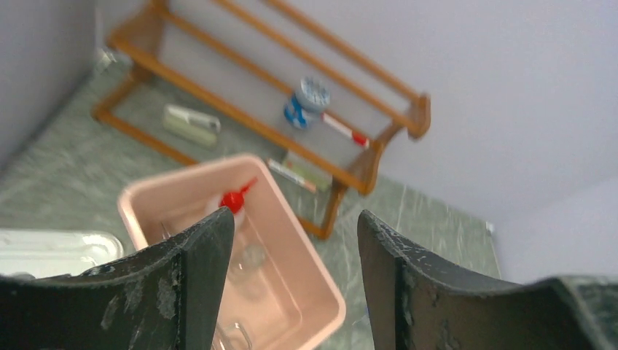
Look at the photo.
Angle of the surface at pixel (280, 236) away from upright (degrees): 4
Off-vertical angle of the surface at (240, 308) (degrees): 89
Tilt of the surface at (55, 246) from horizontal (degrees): 1
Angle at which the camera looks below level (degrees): 47
